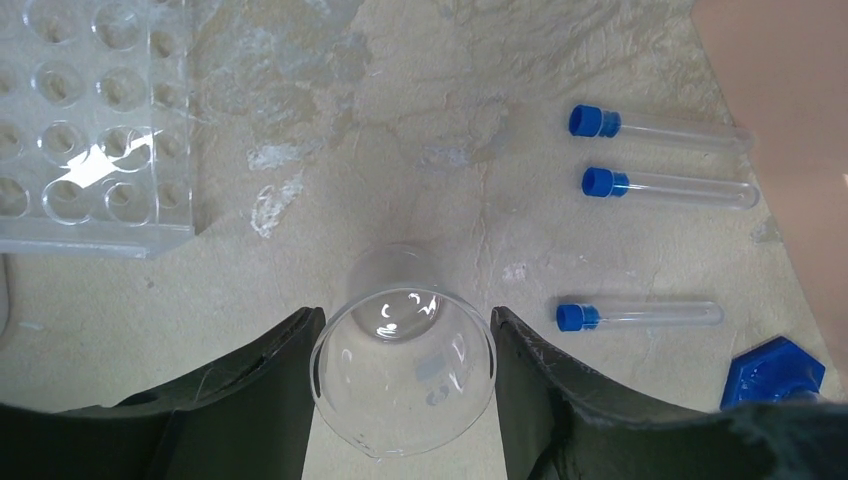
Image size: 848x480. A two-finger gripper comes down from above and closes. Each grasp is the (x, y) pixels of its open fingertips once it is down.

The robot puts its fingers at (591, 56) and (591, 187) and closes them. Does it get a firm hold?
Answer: No

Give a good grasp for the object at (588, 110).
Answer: [[530, 117], [649, 130]]

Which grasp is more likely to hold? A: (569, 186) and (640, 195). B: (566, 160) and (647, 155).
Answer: A

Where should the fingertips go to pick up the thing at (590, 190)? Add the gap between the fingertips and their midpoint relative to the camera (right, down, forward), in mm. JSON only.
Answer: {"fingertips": [[602, 208], [607, 155]], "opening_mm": 24, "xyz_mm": [79, -28, 194]}

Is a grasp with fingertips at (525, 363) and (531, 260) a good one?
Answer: No

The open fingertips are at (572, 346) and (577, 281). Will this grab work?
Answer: Yes

